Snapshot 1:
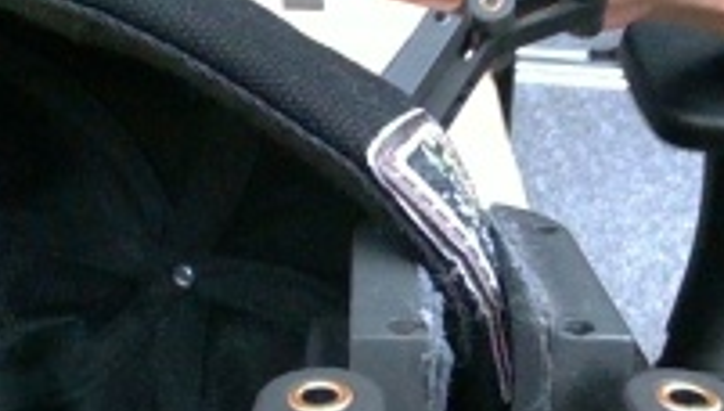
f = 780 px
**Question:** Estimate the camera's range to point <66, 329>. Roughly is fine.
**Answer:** The distance from the camera to point <66, 329> comes out to 20cm.

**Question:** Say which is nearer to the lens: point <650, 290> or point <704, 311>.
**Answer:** Checking point <650, 290> against point <704, 311>, the one with less depth is point <704, 311>.

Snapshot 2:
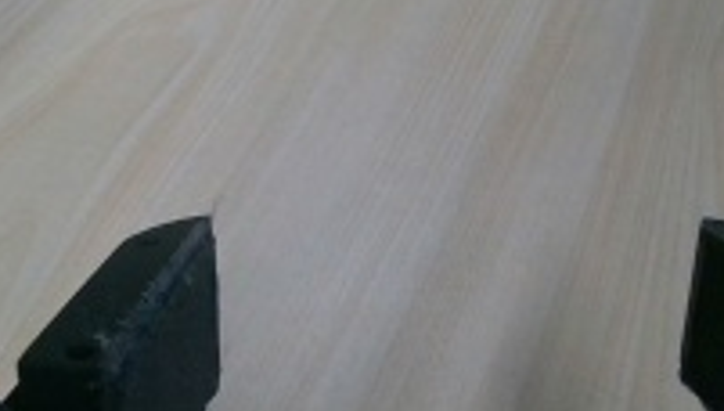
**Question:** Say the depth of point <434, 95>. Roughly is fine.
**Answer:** The distance between the lens and point <434, 95> is 22cm.

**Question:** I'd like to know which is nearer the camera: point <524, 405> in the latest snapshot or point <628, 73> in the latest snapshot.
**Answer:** Comparing how far point <524, 405> in the latest snapshot and point <628, 73> in the latest snapshot are from the camera, the nearer is point <524, 405> in the latest snapshot.

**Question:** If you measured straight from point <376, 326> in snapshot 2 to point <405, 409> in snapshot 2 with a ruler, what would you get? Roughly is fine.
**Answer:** Point <376, 326> in snapshot 2 and point <405, 409> in snapshot 2 sit about 2cm from each other.

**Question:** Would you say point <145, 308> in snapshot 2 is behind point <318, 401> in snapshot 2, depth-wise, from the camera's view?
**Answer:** No

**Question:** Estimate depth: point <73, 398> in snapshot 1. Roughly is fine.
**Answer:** In camera coordinates, point <73, 398> in snapshot 1 has a depth of 20cm.

